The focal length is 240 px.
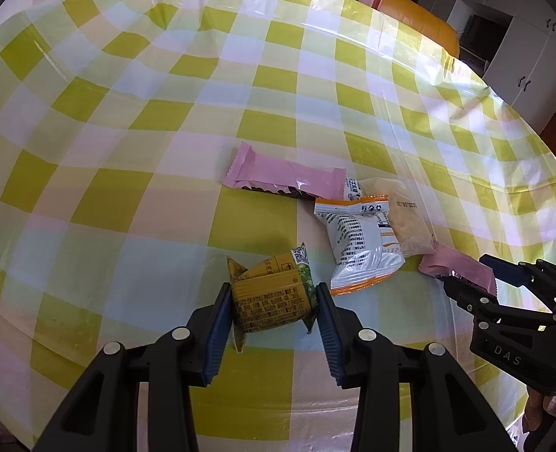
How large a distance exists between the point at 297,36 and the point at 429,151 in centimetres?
27.3

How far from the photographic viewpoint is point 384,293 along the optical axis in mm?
150

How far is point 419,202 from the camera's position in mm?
213

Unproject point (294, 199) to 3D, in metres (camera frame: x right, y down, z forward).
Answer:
(0.012, -0.020, 0.177)

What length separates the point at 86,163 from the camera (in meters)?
0.16

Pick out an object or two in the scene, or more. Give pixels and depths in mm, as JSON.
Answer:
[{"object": "white-and-orange packet", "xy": [359, 244], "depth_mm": 134}, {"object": "yellow-green snack packet", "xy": [270, 299], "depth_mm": 106}, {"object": "checked desk", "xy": [120, 167], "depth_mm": 162}]

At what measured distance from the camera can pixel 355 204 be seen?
15.7 centimetres

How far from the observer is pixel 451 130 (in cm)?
31.2

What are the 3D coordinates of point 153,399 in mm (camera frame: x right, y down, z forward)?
(-33, 46, 44)

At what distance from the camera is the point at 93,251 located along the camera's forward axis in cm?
12.2

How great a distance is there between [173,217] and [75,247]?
7.9 centimetres

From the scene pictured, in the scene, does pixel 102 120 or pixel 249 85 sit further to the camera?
pixel 249 85

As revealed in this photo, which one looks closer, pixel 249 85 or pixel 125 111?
pixel 125 111

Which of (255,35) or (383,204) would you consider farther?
(255,35)

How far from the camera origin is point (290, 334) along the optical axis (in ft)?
0.41

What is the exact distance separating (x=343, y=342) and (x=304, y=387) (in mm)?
61

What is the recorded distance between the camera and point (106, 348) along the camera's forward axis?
5.9cm

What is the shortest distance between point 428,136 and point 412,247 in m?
0.25
